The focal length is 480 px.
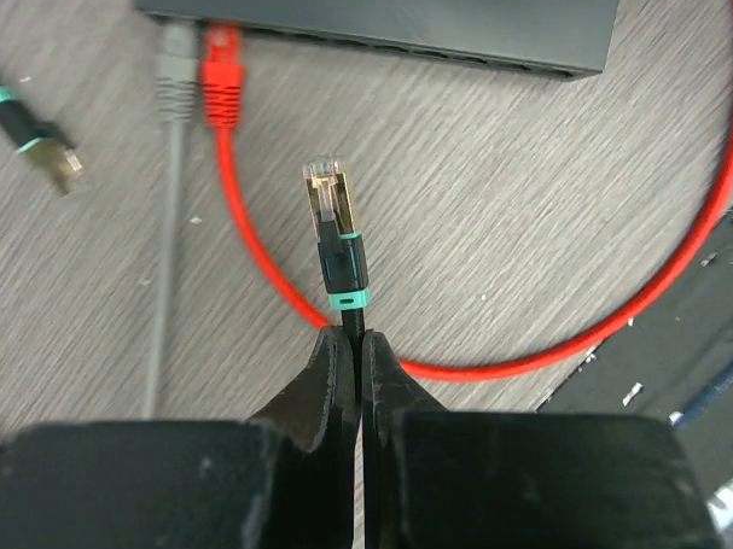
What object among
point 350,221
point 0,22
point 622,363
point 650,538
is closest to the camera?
point 650,538

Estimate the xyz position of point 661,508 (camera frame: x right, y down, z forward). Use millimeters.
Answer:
(19, 15, 30)

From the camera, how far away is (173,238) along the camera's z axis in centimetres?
19.0

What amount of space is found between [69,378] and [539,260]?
0.684ft

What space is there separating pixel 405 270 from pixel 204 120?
99 mm

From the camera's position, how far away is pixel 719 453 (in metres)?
0.231

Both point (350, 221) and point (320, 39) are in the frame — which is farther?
point (320, 39)

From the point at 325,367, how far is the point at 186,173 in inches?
4.65

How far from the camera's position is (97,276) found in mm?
192

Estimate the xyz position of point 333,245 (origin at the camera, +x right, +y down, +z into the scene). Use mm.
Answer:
(-9, -8, 129)

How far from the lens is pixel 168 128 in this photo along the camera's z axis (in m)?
0.173

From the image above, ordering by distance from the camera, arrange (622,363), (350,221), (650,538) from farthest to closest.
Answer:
(622,363), (350,221), (650,538)

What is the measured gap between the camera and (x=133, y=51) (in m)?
0.173

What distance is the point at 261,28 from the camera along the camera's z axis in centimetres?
16.8

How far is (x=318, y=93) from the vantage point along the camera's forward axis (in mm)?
181

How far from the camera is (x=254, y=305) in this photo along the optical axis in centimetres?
20.0

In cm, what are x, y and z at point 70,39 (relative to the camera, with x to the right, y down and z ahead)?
(-10.7, -8.5, 17.1)

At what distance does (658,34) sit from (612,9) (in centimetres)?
4.0

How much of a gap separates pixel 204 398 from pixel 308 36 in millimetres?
154

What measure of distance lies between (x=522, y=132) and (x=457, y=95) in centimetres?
3.0

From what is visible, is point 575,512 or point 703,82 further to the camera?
point 703,82

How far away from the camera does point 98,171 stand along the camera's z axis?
0.183 m

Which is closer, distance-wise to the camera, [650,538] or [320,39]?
[650,538]
